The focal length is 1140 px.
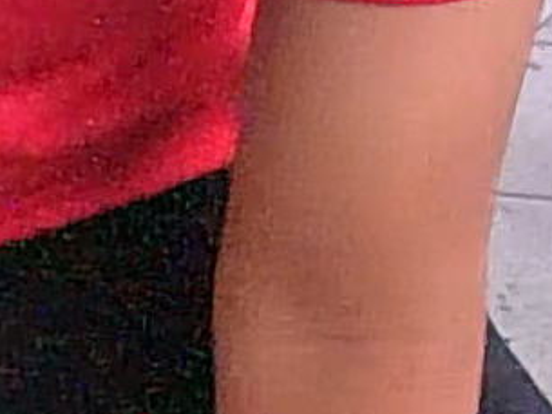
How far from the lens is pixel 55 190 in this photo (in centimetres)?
38.4

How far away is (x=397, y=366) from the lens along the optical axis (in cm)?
29.3

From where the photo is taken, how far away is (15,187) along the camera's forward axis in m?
0.382

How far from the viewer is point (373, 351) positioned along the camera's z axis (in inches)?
11.55

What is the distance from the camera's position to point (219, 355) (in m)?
0.330
